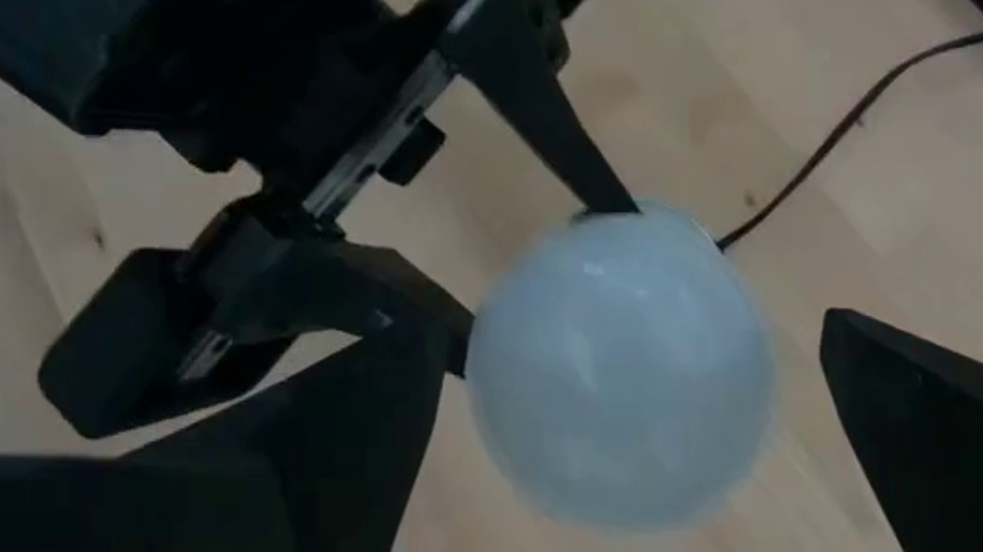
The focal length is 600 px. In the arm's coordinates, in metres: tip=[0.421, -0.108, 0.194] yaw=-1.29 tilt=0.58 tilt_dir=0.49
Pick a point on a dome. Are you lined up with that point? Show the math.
Dome: pixel (618, 359)
Spot straight below the gripper: (636, 326)
Offset right in the image ≈ -0.004 m
Offset up in the image ≈ -0.006 m
Image right, in the arm's axes = (cos(yaw), sin(yaw)) = (cos(-1.29), sin(-1.29)) = (0.277, -0.961)
Image up, in the arm's axes = (-sin(yaw), cos(yaw)) = (0.961, 0.277)
Move = offset right × image right + offset up × image up = -0.004 × (0.277, -0.961) + (-0.006) × (0.961, 0.277) = (-0.007, 0.002) m
Target = tip + move = (0.421, -0.108) + (-0.007, 0.002) = (0.414, -0.106) m
Distance to move = √((-0.007)² + 0.002²) = 0.007 m
Lined up (within 0.02 m)? 0.007 < 0.02, so yes
